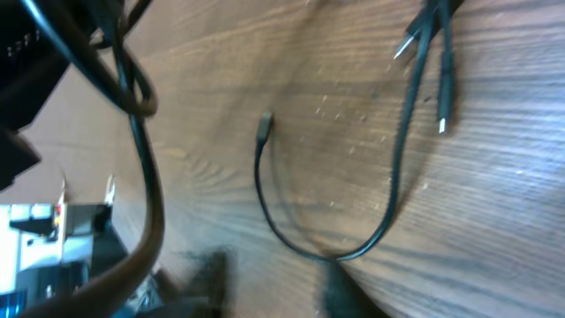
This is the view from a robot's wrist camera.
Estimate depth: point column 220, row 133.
I'd say 34.1 cm.
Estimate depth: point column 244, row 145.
I'd say 30.0 cm.
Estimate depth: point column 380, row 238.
I'd say 18.0 cm.
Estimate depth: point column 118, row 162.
I'd say 74.9 cm.
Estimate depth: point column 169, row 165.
I'd say 46.5 cm.
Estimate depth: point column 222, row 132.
I'd say 33.6 cm.
